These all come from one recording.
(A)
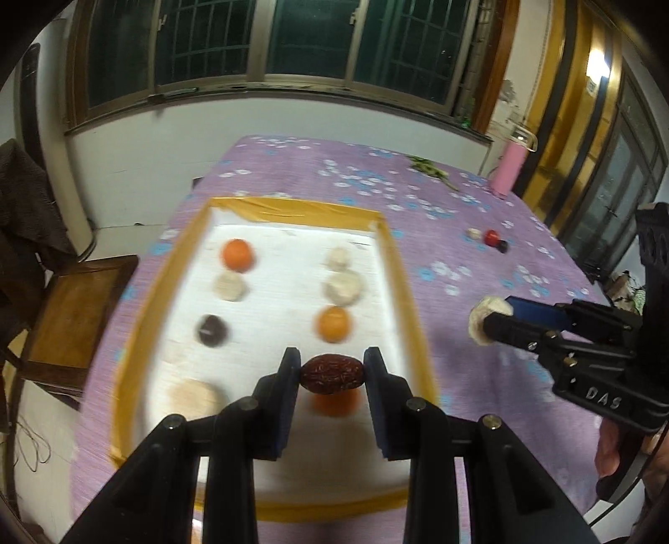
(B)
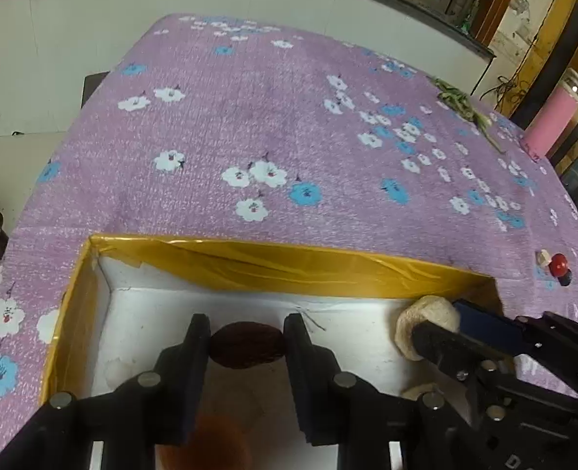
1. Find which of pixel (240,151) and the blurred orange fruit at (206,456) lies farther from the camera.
pixel (240,151)
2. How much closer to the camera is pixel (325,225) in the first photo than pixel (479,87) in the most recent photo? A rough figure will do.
80 centimeters
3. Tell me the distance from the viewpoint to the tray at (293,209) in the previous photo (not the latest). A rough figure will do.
approx. 31 centimeters
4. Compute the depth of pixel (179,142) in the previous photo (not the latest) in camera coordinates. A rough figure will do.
approx. 105 centimeters
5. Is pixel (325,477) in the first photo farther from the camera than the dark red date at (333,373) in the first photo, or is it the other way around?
pixel (325,477) in the first photo
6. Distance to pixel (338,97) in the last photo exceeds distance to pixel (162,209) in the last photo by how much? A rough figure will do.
approx. 13 centimeters
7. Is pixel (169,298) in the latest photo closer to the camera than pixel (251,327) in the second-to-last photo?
yes
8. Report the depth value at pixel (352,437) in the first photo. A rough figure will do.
approx. 17 centimeters
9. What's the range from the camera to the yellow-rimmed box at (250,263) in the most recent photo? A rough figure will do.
approx. 13 centimeters
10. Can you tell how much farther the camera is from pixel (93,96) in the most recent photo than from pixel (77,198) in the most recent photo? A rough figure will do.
approx. 6 centimeters
